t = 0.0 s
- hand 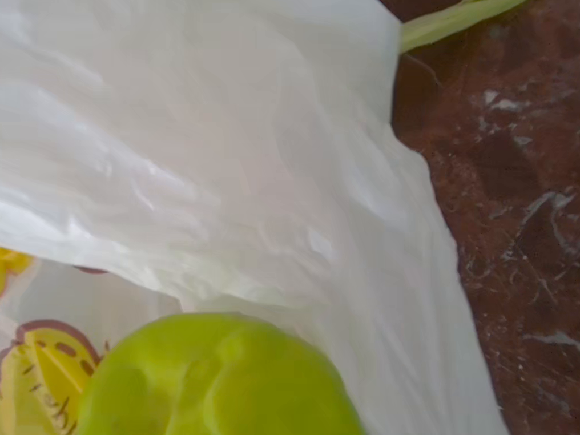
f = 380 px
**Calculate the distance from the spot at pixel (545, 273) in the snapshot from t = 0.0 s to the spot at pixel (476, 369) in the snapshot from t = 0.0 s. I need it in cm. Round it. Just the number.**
5

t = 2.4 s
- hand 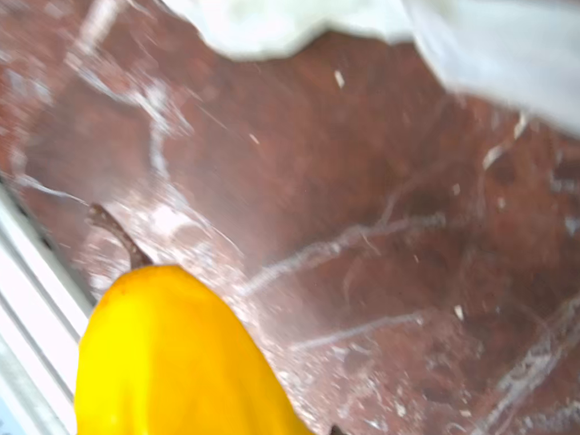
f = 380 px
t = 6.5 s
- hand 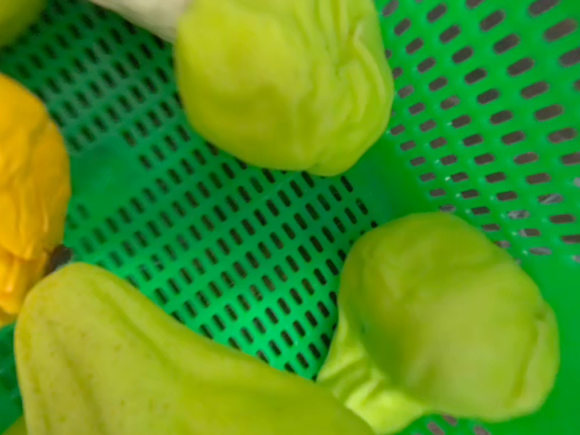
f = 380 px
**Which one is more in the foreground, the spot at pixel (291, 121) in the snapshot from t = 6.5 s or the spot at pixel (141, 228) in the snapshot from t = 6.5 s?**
spot at pixel (291, 121) in the snapshot from t = 6.5 s

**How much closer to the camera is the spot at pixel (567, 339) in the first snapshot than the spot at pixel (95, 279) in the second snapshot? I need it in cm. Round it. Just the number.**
3

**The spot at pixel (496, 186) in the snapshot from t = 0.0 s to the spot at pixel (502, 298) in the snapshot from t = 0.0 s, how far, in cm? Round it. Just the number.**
5

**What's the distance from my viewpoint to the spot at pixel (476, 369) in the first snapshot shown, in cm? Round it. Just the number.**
20

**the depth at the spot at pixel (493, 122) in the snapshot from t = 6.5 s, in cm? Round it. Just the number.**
14

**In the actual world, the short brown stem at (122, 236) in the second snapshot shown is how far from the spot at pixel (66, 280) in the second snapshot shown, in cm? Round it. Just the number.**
5

